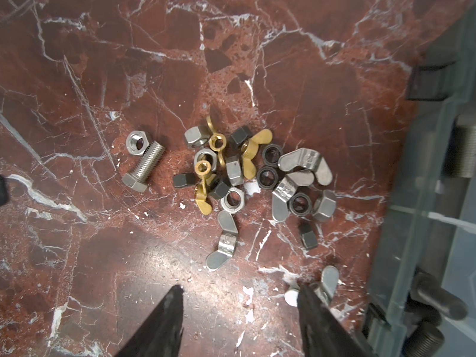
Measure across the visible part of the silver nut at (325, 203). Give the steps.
Physical span ≈ 3.0 cm
Edge pixels: (318, 220), (332, 190)
Span in the image = √((332 − 318)² + (220 − 190)²) = 33 px
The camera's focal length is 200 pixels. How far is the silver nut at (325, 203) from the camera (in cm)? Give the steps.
Distance from the camera = focal length × physical span / span in the image = 200 × 3.0 / 33 = 18.2 cm
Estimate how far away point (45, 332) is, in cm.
23.4
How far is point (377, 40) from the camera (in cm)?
19.3
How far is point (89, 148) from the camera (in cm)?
22.8
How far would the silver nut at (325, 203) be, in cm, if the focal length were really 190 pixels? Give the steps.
Distance from the camera = focal length × physical span / span in the image = 190 × 3.0 / 33 = 17.3 cm
